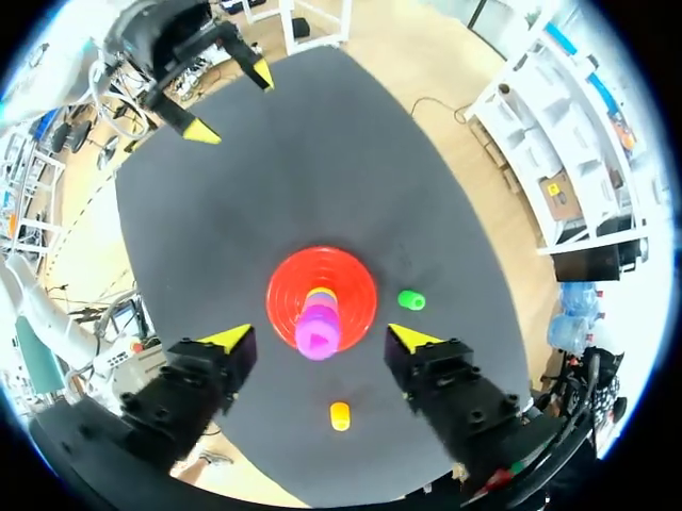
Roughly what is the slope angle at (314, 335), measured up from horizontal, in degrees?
3°

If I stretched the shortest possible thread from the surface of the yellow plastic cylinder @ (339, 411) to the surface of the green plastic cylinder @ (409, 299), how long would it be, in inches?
7.8 in

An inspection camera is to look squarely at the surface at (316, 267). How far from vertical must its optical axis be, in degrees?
4°

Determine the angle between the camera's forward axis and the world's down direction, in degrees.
5°

